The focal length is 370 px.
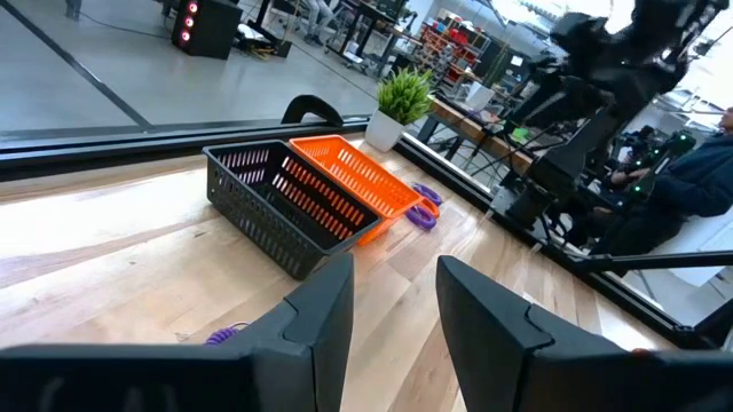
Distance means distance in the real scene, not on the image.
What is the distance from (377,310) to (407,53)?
388.5 cm

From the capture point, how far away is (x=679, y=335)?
0.655m

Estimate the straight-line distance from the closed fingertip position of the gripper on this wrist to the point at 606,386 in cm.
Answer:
6.9

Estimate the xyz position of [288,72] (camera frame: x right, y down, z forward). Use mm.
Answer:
(-861, -1448, 3903)

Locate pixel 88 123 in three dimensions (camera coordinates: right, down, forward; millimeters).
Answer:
(-1312, -406, 1713)

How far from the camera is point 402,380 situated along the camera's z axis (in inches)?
11.76

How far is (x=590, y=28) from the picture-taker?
44.5cm

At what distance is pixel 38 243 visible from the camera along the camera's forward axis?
24.6 cm

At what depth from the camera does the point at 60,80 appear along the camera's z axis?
1.888 m

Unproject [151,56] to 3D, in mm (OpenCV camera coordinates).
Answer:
(-1566, -1102, 2639)

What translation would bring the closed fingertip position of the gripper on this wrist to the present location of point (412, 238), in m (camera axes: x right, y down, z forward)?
(0.049, 0.020, 0.399)

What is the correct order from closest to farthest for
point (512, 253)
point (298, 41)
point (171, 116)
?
point (512, 253) < point (171, 116) < point (298, 41)

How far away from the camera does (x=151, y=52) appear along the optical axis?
2.697 m

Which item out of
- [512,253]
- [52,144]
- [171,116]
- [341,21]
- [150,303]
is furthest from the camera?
[341,21]

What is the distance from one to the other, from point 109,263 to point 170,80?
2.627 m

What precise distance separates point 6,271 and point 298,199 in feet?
0.826

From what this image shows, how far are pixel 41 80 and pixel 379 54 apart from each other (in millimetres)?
3035

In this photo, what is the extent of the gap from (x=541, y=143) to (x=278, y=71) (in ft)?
11.660

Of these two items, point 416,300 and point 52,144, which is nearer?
point 52,144

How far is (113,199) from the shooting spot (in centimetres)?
30.8

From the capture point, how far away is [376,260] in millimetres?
423

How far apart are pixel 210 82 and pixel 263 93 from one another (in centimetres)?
46.3

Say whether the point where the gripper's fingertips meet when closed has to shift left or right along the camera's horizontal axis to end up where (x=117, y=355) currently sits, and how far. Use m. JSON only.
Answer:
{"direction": "left", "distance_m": 0.033}

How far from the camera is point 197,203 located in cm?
35.5

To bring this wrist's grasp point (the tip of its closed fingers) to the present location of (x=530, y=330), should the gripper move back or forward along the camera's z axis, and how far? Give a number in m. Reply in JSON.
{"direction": "back", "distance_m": 0.045}

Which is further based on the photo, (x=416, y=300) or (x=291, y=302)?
(x=416, y=300)

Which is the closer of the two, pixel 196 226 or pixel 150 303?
pixel 150 303
